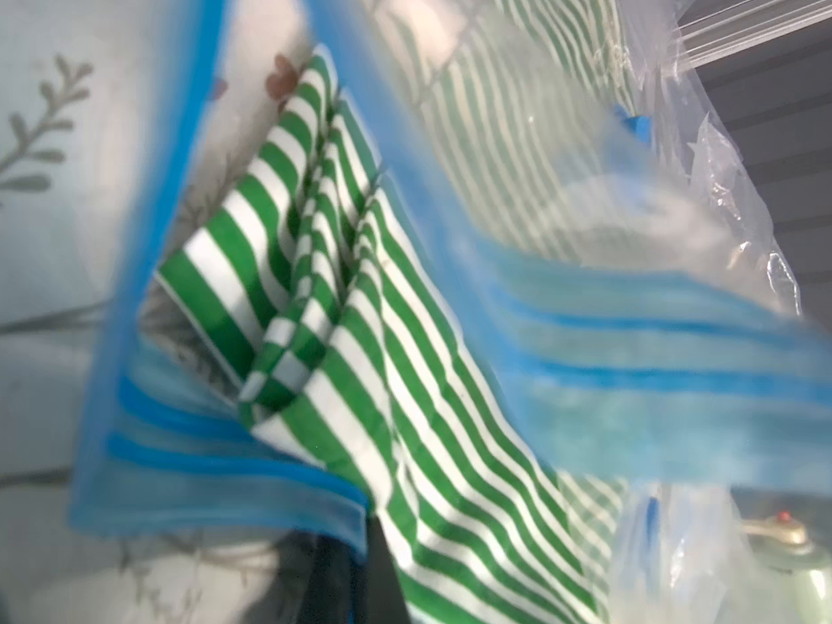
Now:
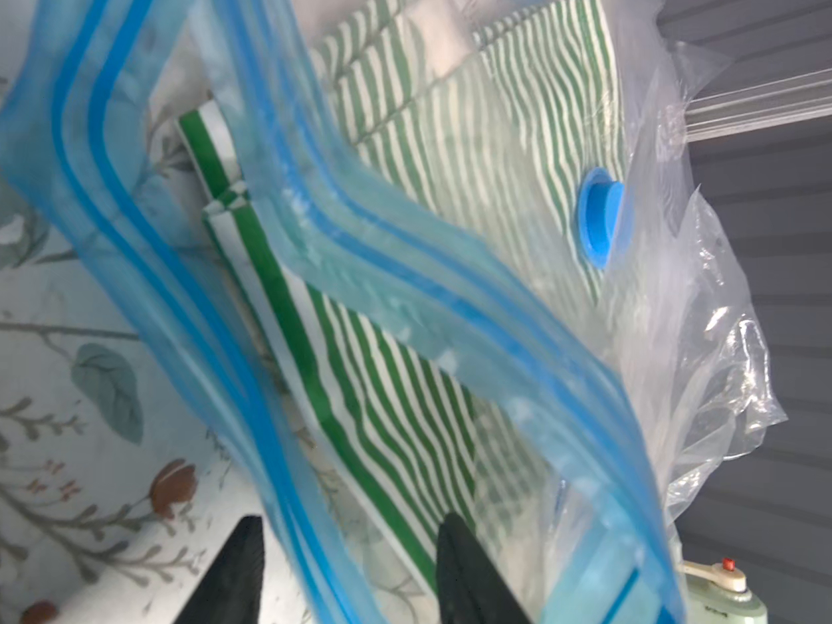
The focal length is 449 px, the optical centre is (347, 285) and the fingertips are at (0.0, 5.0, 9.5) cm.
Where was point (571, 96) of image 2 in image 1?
[578, 31]
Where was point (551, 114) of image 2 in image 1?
[564, 58]
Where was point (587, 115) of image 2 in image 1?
[596, 49]
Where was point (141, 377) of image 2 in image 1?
out of view
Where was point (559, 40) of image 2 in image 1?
out of view
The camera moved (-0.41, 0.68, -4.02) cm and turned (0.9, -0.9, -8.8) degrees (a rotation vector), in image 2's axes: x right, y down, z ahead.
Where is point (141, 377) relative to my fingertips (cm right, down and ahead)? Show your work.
Match in image 1: out of view, so can't triangulate
Depth ≈ 9.9 cm
Right of the camera = (x - centre x) × depth / focal length = (141 - 347) × 9.9 / 449 = -4.5 cm
Down from the camera = (y - centre y) × depth / focal length = (377 - 285) × 9.9 / 449 = 2.0 cm
Offset = (right, down, depth) - fingertips = (-4.5, 2.0, 9.9) - (0.0, 5.0, 9.5) = (-4.5, -3.0, 0.4) cm
Between the fingers? no
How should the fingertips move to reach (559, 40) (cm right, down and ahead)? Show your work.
Match in image 1: out of view, so can't triangulate
Depth ≈ 24.9 cm
Right of the camera ≈ 11.8 cm
Down from the camera ≈ -12.7 cm
Offset = (right, down, depth) - fingertips = (11.8, -12.7, 24.9) - (0.0, 5.0, 9.5) = (11.8, -17.7, 15.4) cm
Between the fingers? no
